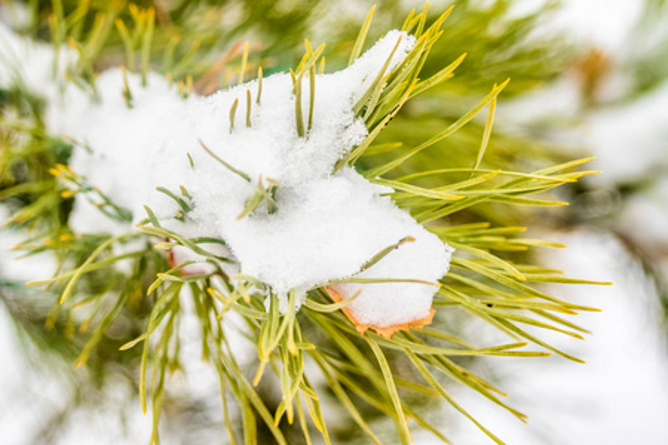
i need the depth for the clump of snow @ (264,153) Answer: 17.5 centimetres
